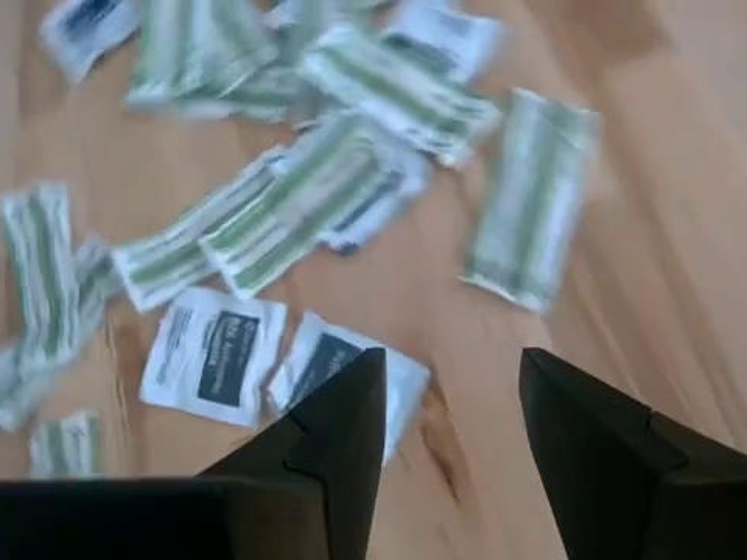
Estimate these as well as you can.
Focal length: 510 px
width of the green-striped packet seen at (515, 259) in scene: 3.5 centimetres
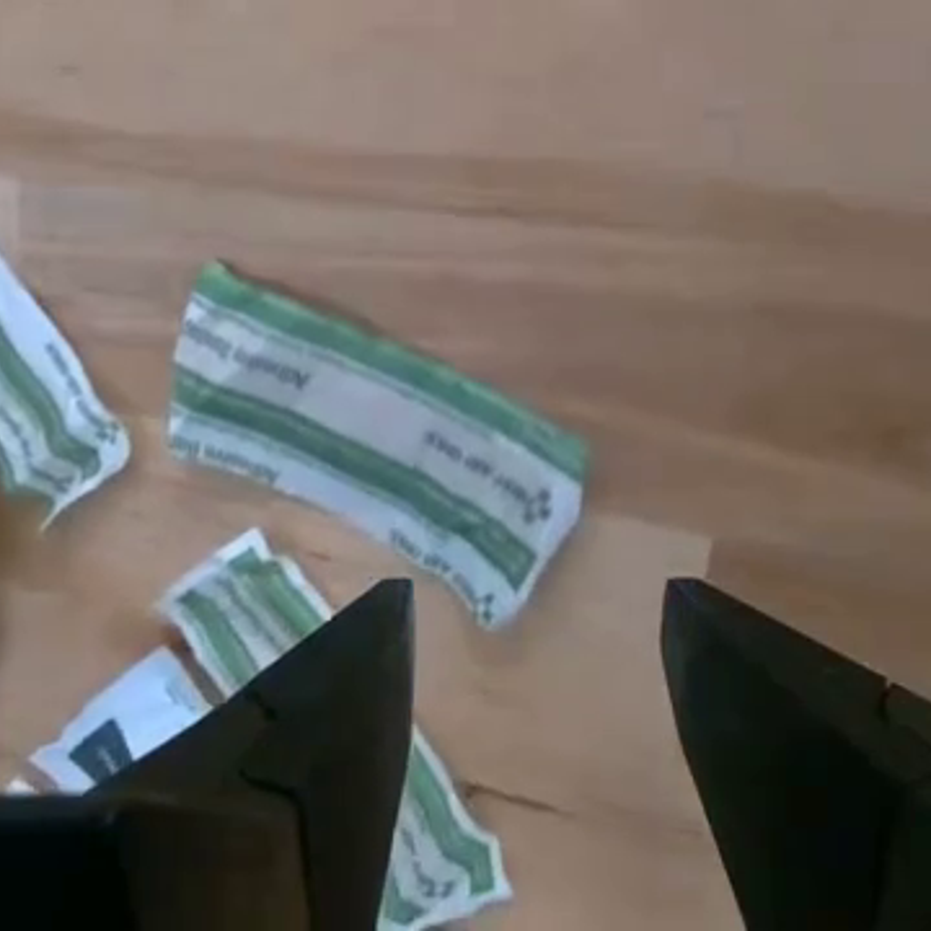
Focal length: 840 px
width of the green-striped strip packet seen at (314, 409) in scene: 3.4 centimetres
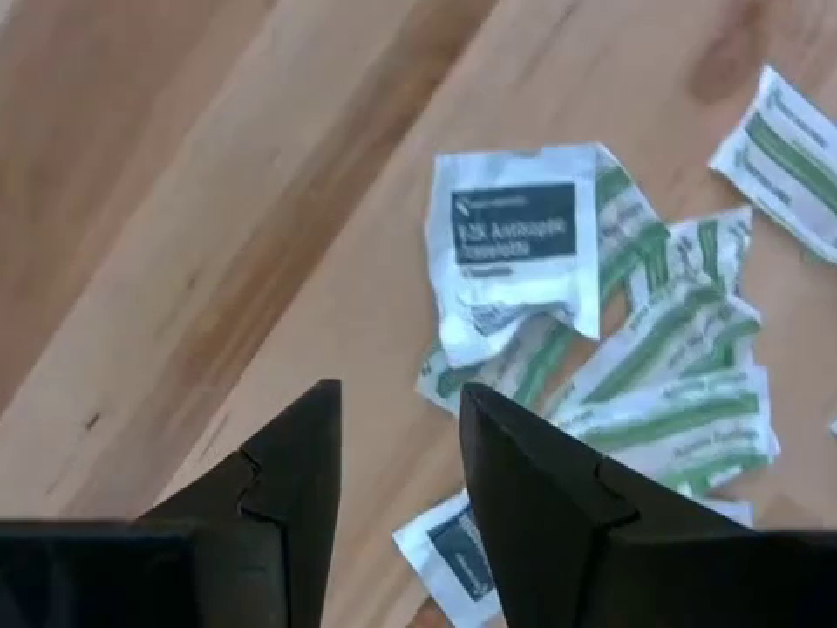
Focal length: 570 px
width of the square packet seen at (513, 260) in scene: 4.9 centimetres
